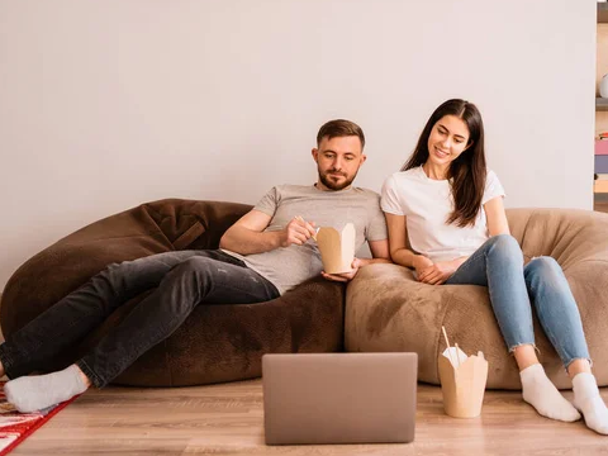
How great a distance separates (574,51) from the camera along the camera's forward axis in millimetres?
3741

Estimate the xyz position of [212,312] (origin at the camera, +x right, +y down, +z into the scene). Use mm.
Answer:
(-280, 257, 2550)

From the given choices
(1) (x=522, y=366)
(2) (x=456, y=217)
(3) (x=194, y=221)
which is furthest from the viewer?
(3) (x=194, y=221)

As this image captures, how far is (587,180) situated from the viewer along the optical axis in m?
3.77

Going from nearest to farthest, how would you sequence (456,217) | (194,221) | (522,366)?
(522,366)
(456,217)
(194,221)

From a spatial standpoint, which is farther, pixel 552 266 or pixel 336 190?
pixel 336 190

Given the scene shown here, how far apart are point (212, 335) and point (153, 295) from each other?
0.26 meters

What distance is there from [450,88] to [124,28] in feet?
4.96

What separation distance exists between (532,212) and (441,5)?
1067 mm

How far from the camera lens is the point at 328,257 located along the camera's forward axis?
2.75 m

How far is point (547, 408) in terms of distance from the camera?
214 centimetres

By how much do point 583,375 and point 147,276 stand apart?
1.31 meters

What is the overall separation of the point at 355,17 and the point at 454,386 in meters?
2.12

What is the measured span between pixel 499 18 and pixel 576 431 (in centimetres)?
225

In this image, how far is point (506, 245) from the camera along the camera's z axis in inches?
94.6

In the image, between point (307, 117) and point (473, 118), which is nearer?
point (473, 118)

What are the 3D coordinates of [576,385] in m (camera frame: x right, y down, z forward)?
(0.70, 0.40, 2.12)

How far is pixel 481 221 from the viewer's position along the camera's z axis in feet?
9.43

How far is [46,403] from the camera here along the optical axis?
85.4 inches

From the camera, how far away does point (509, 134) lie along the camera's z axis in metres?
3.78

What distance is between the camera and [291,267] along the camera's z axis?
2.81 meters

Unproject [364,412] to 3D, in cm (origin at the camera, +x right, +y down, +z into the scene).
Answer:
(14, 43, 192)

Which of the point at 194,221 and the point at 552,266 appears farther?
the point at 194,221
